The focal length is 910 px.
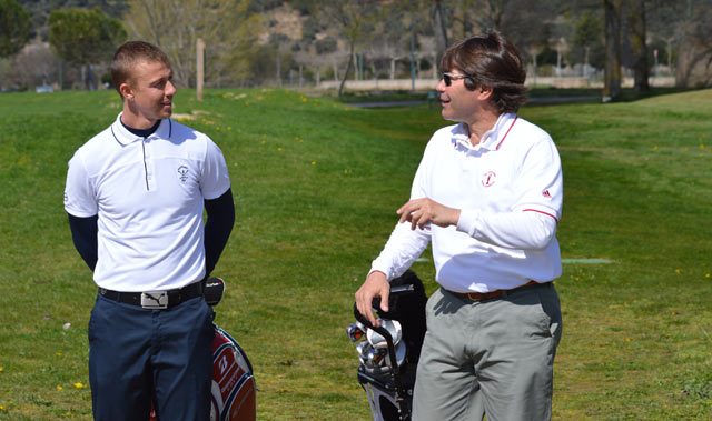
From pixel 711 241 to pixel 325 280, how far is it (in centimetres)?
661

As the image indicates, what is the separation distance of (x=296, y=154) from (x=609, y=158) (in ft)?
28.0

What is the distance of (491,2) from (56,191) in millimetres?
54071

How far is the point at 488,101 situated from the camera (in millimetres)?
3432

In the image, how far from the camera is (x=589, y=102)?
139 feet

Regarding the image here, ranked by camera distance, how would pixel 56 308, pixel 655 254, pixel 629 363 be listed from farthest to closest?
1. pixel 655 254
2. pixel 56 308
3. pixel 629 363

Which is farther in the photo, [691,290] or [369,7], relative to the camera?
[369,7]

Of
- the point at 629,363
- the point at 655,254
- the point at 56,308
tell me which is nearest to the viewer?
the point at 629,363

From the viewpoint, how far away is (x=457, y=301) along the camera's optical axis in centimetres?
347

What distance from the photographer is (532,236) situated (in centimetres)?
313

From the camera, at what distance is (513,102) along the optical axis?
11.3 feet

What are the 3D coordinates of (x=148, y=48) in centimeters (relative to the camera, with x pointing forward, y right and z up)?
(384, -88, 69)

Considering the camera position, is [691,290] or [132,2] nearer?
[691,290]

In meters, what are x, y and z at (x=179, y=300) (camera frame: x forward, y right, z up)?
(3.74, -0.72, -0.37)

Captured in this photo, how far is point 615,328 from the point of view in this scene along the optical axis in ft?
29.3

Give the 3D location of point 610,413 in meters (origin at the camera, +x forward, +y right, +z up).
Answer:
(6.26, 1.75, -1.40)

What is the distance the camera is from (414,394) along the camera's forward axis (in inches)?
143

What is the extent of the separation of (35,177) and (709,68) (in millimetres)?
41721

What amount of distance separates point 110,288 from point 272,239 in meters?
9.74

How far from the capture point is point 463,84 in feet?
11.3

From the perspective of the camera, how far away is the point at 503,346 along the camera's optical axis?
11.0ft

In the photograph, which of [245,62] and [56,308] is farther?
[245,62]

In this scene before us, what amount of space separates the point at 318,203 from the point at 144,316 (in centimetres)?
1259
